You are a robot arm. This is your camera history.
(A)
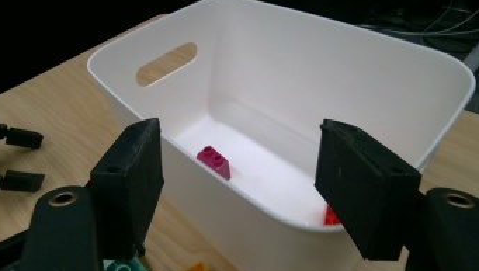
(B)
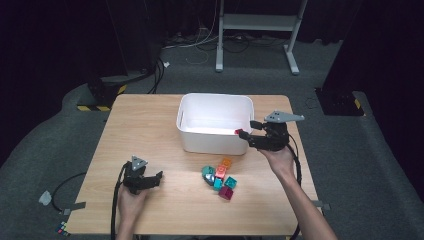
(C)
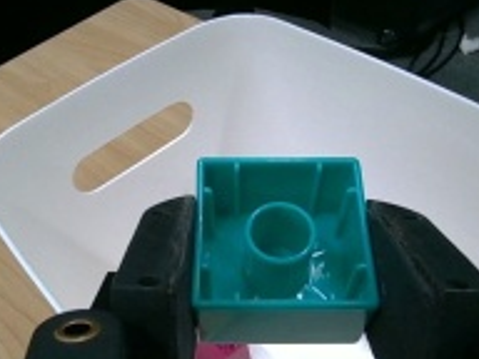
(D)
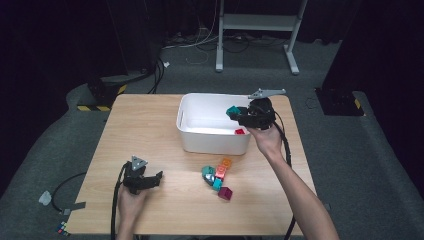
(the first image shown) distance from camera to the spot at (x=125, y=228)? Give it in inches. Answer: 2.9 in
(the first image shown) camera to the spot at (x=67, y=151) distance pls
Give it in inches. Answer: 15.3 in
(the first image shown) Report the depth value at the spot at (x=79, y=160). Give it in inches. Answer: 14.7 in
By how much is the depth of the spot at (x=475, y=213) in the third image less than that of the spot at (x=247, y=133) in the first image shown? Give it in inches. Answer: 4.7 in
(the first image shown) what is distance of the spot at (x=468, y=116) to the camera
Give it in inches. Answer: 15.1 in
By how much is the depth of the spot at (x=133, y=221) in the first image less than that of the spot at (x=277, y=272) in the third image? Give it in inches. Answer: 0.8 in
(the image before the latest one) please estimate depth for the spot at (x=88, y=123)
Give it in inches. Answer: 11.2 in
